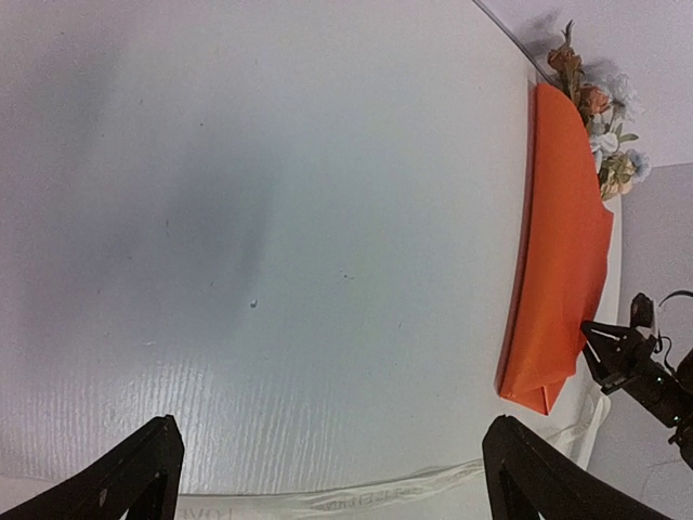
To push the cone toward the gripper, which side of it should your hand go on, left or right, as seen from the camera?
A) right B) left

A)

Sharing only one half of the picture, right or left, which half would mostly leave out the cone?
A) left B) right

A)

